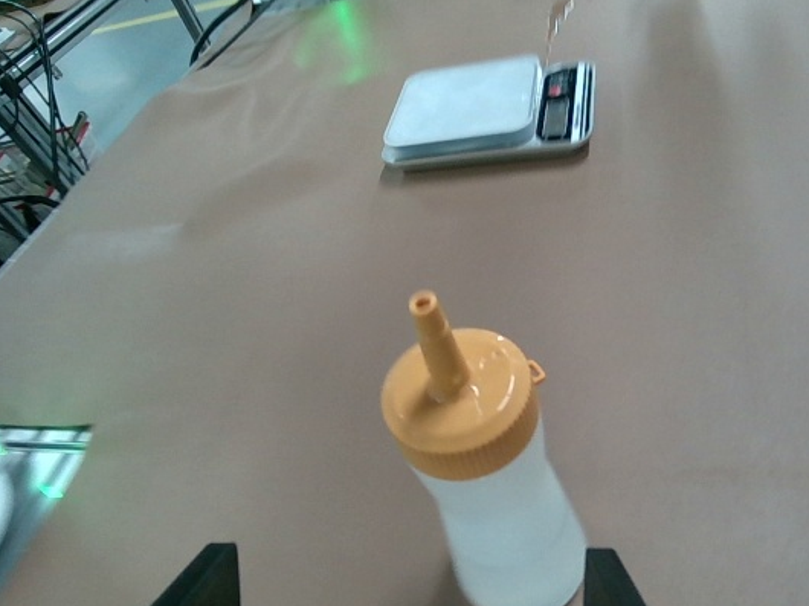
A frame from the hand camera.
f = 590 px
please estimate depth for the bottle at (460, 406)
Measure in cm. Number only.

19.3

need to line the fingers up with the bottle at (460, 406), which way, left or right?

right

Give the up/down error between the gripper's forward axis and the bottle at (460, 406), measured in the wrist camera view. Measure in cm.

3.6 up

